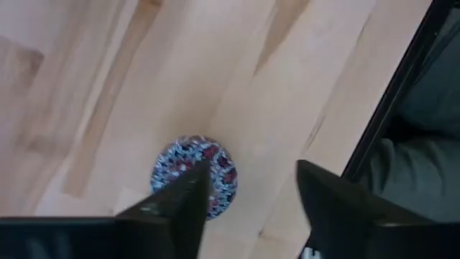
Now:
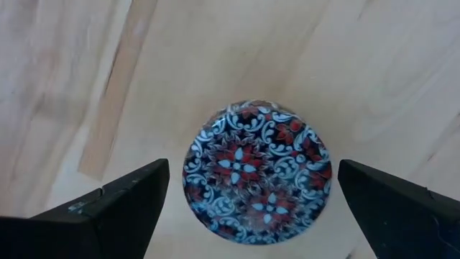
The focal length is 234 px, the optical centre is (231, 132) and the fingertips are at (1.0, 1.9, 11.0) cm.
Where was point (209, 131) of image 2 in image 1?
[166, 156]
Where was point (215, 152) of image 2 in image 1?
[167, 169]
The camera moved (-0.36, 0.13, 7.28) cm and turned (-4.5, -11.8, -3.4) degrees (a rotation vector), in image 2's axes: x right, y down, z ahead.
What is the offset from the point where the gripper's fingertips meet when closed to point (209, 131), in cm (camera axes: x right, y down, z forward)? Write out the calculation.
Match in image 1: (166, 156)
Lens distortion: small
Without the rotation = (166, 156) rotated by (4.5, 11.8, 3.4) degrees = (215, 135)
Shift in x = 215 - 209 = 6 px, too small to triangulate
Estimated depth ≈ 9.1 cm
Right of the camera = (x - centre x) · depth / focal length = (209 - 231) · 9.1 / 234 = -0.9 cm
Down from the camera = (y - centre y) · depth / focal length = (131 - 132) · 9.1 / 234 = 0.0 cm
From the fingertips = (right, down, depth) - fingertips = (-0.9, 0.0, 9.1) - (1.0, 1.9, 11.0) = (-1.9, -1.9, -1.9) cm
Is that point where the fingertips would close? no
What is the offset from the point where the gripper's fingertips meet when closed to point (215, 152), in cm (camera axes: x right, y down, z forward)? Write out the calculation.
Match in image 1: (167, 169)
Lens distortion: small
Without the rotation = (167, 169) rotated by (4.5, 11.8, 3.4) degrees = (216, 147)
Shift in y = 147 - 152 = -5 px, too small to triangulate
Estimated depth ≈ 9.3 cm
Right of the camera = (x - centre x) · depth / focal length = (215 - 231) · 9.3 / 234 = -0.6 cm
Down from the camera = (y - centre y) · depth / focal length = (152 - 132) · 9.3 / 234 = 0.8 cm
From the fingertips = (right, down, depth) - fingertips = (-0.6, 0.8, 9.3) - (1.0, 1.9, 11.0) = (-1.6, -1.1, -1.7) cm
Is that point where the fingertips would close? maybe
